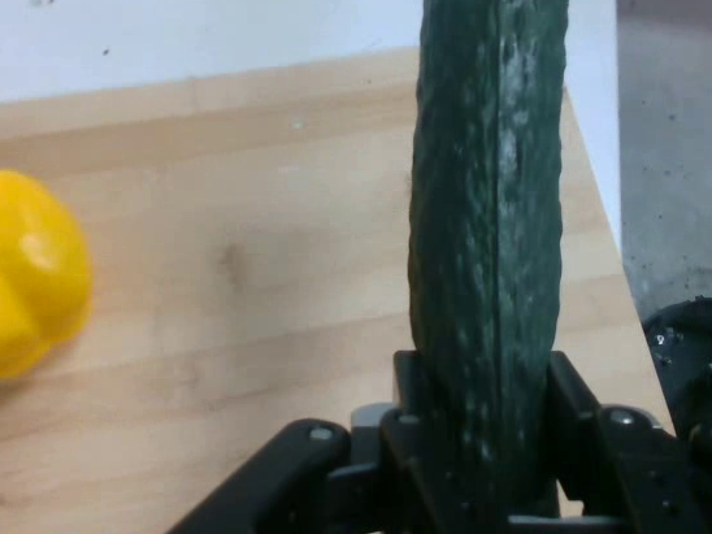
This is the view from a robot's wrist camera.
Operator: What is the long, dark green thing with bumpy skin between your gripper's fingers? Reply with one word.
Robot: Cucumber
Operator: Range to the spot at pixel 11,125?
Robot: 38.4cm
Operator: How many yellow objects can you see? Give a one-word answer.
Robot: One
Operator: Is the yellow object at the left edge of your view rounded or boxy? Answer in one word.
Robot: Rounded
